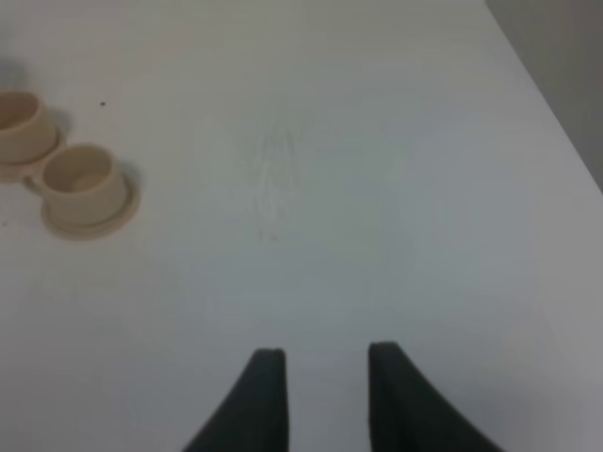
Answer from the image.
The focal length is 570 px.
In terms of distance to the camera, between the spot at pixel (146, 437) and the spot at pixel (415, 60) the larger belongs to the spot at pixel (415, 60).
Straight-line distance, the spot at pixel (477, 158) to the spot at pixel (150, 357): 0.293 m.
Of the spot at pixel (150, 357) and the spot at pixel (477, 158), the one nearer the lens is the spot at pixel (150, 357).
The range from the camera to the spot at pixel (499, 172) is 0.451 m.
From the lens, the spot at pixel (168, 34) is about 0.574 m away.
